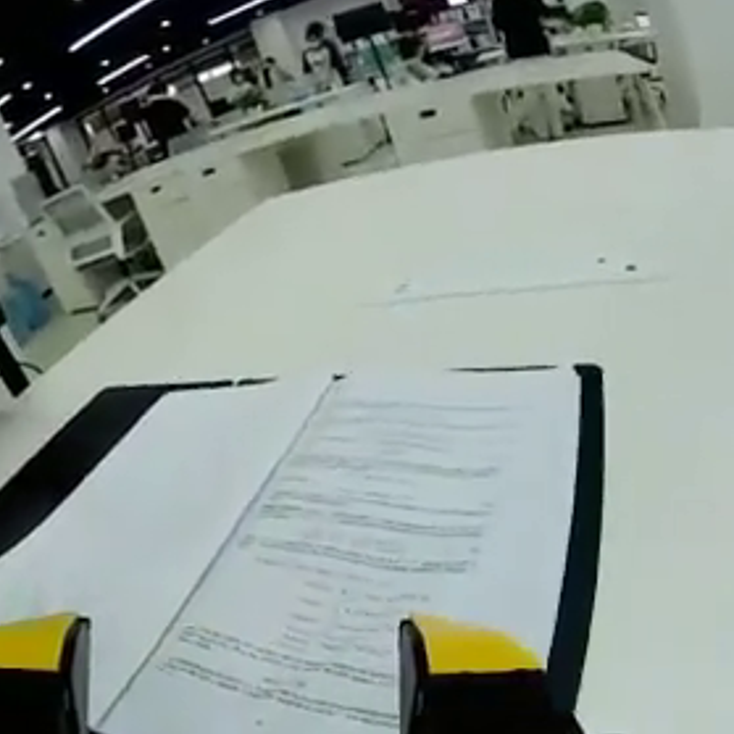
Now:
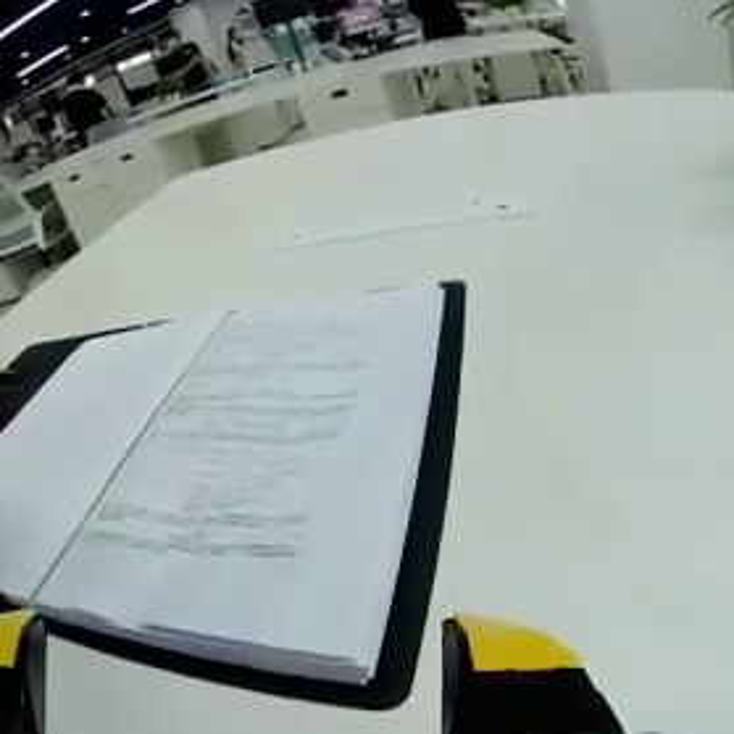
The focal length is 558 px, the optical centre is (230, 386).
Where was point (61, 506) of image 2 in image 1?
[137, 612]
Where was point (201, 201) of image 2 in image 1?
[290, 232]
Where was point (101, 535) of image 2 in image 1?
[182, 663]
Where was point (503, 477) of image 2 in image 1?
[646, 636]
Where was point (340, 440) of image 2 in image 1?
[469, 576]
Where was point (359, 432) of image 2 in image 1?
[490, 567]
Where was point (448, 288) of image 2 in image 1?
[584, 373]
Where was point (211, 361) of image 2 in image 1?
[314, 445]
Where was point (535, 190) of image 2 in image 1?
[660, 249]
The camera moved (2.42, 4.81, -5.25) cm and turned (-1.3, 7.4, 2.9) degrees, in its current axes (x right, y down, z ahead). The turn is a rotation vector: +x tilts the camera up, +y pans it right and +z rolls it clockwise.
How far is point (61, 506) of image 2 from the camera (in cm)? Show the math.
Same point in image 1: (137, 612)
Lens distortion: too large to triangulate
Depth ≈ 34.1 cm
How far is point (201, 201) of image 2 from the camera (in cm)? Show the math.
Same point in image 1: (290, 232)
Lens distortion: too large to triangulate
Depth ≈ 93.7 cm
